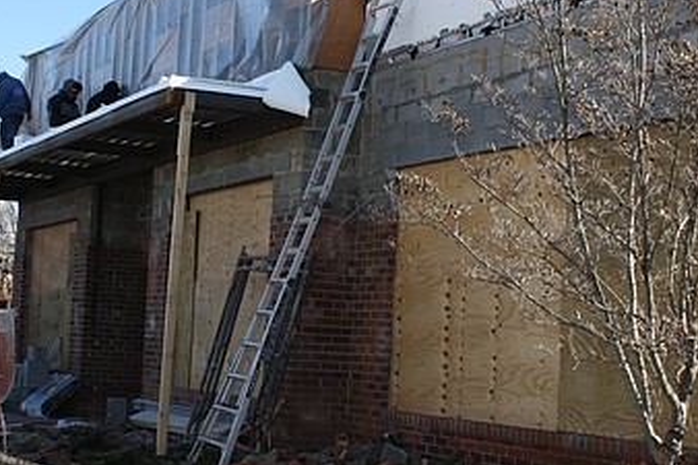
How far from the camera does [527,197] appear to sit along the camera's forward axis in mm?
9924

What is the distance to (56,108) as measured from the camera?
54.6 feet

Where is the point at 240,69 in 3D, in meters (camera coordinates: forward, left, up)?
(13.32, 1.19, 1.80)

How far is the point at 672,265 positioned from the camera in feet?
18.5

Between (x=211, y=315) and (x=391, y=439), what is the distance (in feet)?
12.2

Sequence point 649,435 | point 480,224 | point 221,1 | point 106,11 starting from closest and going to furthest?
1. point 649,435
2. point 480,224
3. point 221,1
4. point 106,11

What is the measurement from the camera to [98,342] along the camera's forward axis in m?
17.7

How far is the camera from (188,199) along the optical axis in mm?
15044

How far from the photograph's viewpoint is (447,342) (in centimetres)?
1094

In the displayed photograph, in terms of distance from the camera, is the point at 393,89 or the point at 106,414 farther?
the point at 106,414

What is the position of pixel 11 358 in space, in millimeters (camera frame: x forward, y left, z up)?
(10254, 2888, -1078)

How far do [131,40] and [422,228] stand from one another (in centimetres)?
667

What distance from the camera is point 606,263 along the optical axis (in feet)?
28.9

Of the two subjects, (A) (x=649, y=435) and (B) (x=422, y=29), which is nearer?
(A) (x=649, y=435)

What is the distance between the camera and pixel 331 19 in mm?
12356

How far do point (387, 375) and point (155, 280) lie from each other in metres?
4.49

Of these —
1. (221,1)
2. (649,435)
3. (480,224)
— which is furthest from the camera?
(221,1)

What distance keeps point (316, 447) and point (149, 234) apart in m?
6.19

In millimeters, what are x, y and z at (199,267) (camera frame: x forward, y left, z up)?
(14761, 1830, -429)

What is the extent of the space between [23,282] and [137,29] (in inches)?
267

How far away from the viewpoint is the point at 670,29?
20.8 ft

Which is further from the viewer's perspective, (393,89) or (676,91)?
(393,89)

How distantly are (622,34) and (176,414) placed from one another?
8.61 metres
